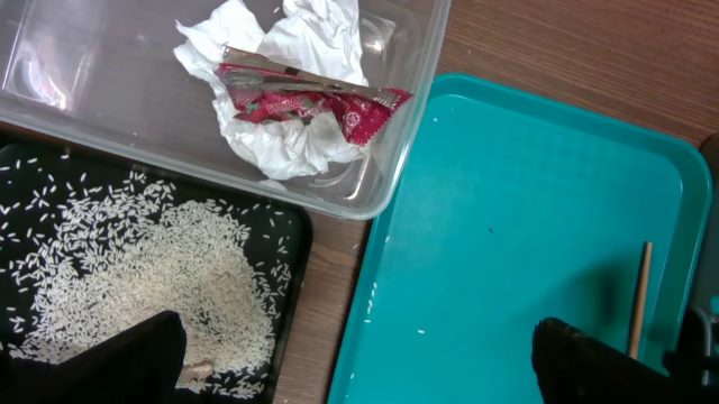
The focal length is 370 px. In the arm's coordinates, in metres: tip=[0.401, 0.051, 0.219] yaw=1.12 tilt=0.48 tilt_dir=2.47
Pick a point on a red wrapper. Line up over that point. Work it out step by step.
Red wrapper: pixel (275, 95)
Going straight down, the gripper lands at: (328, 245)
Offset right in the image ≈ -0.041 m
Offset up in the image ≈ 0.110 m
Image right, in the arm's axes = (cos(yaw), sin(yaw)) = (cos(1.12), sin(1.12)) = (0.436, 0.900)
Image up, in the arm's axes = (-sin(yaw), cos(yaw)) = (-0.900, 0.436)
Move = offset right × image right + offset up × image up = -0.041 × (0.436, 0.900) + 0.110 × (-0.900, 0.436) = (-0.117, 0.011) m
Target = tip + move = (0.401, 0.051) + (-0.117, 0.011) = (0.284, 0.062) m
Distance to move = √((-0.117)² + 0.011²) = 0.118 m
Lined up before the move (within 0.02 m)? 0.118 ≥ 0.02, so no
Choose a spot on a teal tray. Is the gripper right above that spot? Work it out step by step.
Teal tray: pixel (543, 185)
Going straight down, the gripper lands at: (328, 245)
Offset right in the image ≈ 0.196 m
Offset up in the image ≈ 0.055 m
Image right, in the arm's axes = (cos(yaw), sin(yaw)) = (cos(1.12), sin(1.12)) = (0.436, 0.900)
Image up, in the arm's axes = (-sin(yaw), cos(yaw)) = (-0.900, 0.436)
Move = offset right × image right + offset up × image up = 0.196 × (0.436, 0.900) + 0.055 × (-0.900, 0.436) = (0.036, 0.200) m
Target = tip + move = (0.401, 0.051) + (0.036, 0.200) = (0.437, 0.251) m
Distance to move = √(0.036² + 0.200²) = 0.203 m
Lined up (within 0.02 m)? 0.203 ≥ 0.02, so no
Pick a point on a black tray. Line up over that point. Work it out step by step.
Black tray: pixel (106, 167)
Going straight down, the gripper lands at: (328, 245)
Offset right in the image ≈ -0.183 m
Offset up in the image ≈ 0.063 m
Image right, in the arm's axes = (cos(yaw), sin(yaw)) = (cos(1.12), sin(1.12)) = (0.436, 0.900)
Image up, in the arm's axes = (-sin(yaw), cos(yaw)) = (-0.900, 0.436)
Move = offset right × image right + offset up × image up = -0.183 × (0.436, 0.900) + 0.063 × (-0.900, 0.436) = (-0.136, -0.137) m
Target = tip + move = (0.401, 0.051) + (-0.136, -0.137) = (0.265, -0.086) m
Distance to move = √((-0.136)² + (-0.137)²) = 0.193 m
Lined up before the move (within 0.02 m)? 0.193 ≥ 0.02, so no
